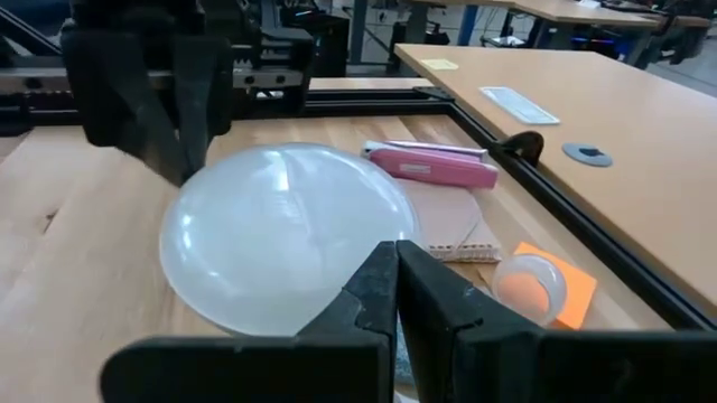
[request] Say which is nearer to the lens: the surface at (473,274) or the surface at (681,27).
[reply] surface at (473,274)
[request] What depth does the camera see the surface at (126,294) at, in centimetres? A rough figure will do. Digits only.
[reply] 29
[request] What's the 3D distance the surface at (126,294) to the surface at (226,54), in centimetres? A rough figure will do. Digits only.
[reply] 22
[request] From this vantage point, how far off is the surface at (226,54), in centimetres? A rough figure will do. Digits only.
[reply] 18
